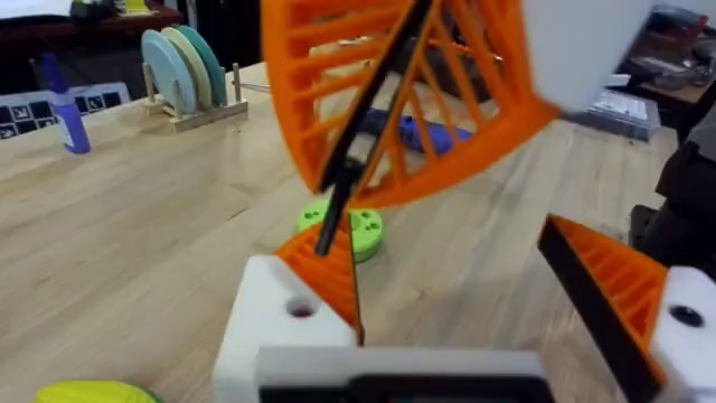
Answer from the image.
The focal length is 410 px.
Tell me how far into the scene pixel (329, 338) sits, measured from the camera. (in cm)
The estimated depth of pixel (329, 338) from the camera is 9.5 cm.
the depth at pixel (512, 67)? (in cm)
Pixel (512, 67) is at a depth of 11.3 cm.
How far is pixel (537, 309) from me, looking through this camera? (in cm)
Along the camera's viewing axis, pixel (537, 309) is 38.3 cm out.
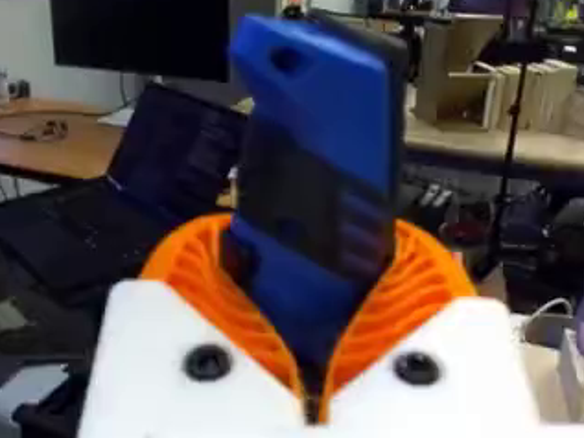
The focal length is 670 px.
Tell me how far into the scene pixel (415, 162) sits, measured from the camera. (in cm)
The estimated depth of pixel (415, 162) from the camera is 203.0 cm.
the depth at pixel (544, 177)? (in cm)
Pixel (544, 177) is at a depth of 199.0 cm.
How far is pixel (190, 188) from me, looking through this camera? (in cm)
Along the camera's viewing axis, pixel (190, 188) is 108.1 cm out.
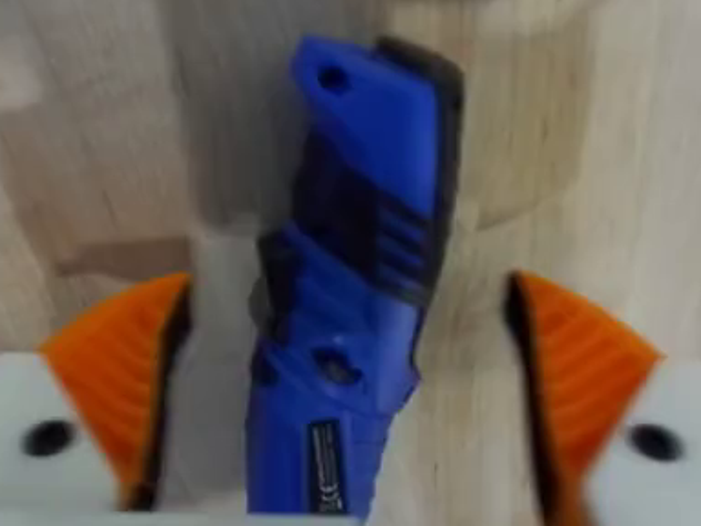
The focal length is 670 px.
Tell me how far into the scene pixel (422, 249) sits, measured from the camera. (in cm)
The estimated depth of pixel (422, 249) from the camera is 17.6 cm.
the depth at pixel (314, 368)? (in cm)
Pixel (314, 368) is at a depth of 17.2 cm.
How far is pixel (44, 94) from me, looking through this camera? (in cm)
Along the camera's viewing axis, pixel (44, 94) is 17.5 cm out.
